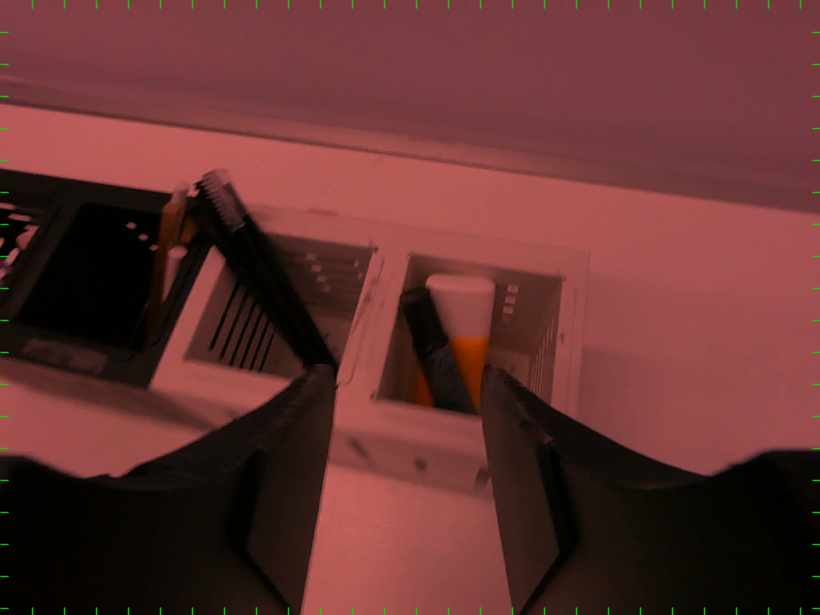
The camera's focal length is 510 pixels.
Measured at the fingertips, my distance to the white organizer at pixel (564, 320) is 107 mm.
